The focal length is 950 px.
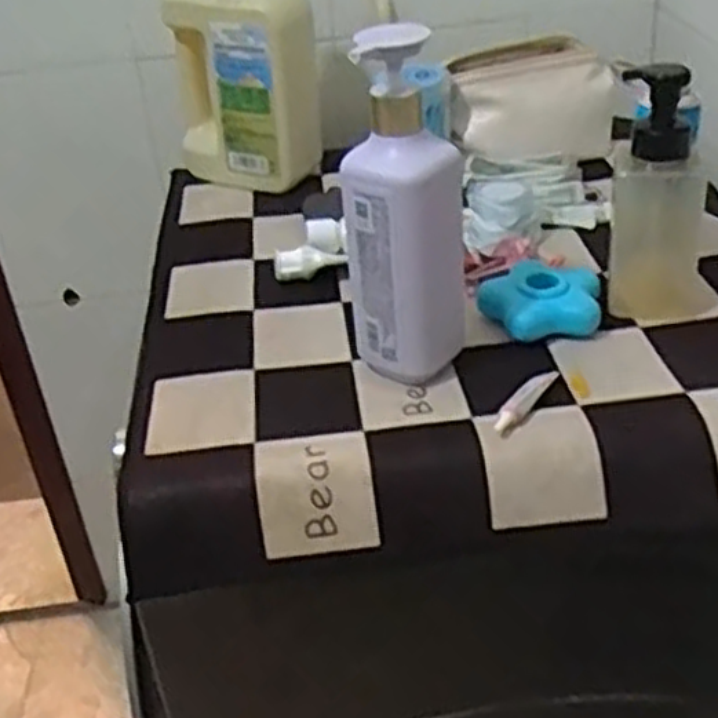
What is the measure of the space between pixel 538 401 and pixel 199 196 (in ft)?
1.715

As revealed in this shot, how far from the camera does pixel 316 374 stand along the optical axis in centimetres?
76.1

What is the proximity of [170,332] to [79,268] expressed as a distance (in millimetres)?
552

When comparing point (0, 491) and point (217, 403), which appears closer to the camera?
point (217, 403)

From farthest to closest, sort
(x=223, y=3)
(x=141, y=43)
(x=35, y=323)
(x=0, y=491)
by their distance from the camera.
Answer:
(x=0, y=491) > (x=35, y=323) > (x=141, y=43) > (x=223, y=3)

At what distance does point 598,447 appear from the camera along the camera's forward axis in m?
0.679

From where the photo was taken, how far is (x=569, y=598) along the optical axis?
76.0cm

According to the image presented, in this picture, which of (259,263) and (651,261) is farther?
(259,263)

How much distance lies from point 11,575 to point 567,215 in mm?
1268

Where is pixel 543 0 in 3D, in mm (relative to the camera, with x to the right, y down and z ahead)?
(235, -457, 1200)

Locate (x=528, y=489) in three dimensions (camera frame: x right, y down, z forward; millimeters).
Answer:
(118, 91, 665)

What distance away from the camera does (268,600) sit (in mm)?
742

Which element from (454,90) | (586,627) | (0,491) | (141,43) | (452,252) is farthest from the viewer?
(0,491)

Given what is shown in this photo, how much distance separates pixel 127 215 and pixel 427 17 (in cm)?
48.7

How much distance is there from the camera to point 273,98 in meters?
0.970

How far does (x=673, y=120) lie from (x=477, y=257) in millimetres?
232

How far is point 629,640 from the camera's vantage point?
793mm

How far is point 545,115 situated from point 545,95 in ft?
0.067

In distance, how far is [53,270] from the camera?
133.6cm

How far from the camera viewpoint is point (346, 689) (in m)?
0.799

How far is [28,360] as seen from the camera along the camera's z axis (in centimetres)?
139.4

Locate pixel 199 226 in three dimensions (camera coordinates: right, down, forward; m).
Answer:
(-0.169, -0.140, 1.002)

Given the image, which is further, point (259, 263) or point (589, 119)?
point (589, 119)
